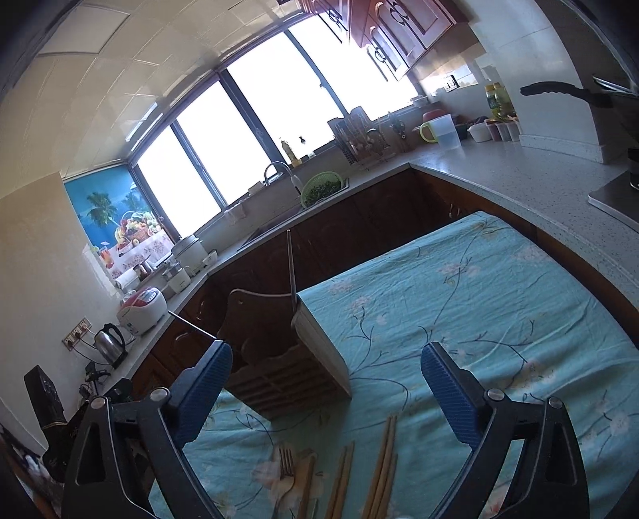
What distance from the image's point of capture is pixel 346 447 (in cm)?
22.9

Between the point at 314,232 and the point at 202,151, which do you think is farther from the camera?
the point at 202,151

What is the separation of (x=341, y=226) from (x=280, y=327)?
1.081 metres

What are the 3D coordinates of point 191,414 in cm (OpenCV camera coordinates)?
(-4.7, 4.9, 6.6)

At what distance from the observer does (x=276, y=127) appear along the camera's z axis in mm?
1690

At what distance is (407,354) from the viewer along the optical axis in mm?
300

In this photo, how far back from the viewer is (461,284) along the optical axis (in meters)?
0.342

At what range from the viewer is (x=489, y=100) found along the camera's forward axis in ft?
2.383

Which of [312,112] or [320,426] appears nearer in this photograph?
[320,426]

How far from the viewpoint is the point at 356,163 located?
1.517 m

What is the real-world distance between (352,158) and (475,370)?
1.529m

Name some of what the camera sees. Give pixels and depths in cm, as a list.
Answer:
- wooden utensil holder (280, 359): 25.9 cm
- fork (286, 467): 23.5 cm

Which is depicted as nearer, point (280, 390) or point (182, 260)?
point (280, 390)

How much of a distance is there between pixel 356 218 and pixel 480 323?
109.0 cm

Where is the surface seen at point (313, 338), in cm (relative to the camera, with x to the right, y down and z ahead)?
(-1.2, 7.4, 27.4)

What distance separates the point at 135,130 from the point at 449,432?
270.3 cm

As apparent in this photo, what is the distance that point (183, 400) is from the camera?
0.213ft

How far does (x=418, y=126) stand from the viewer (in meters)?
1.400
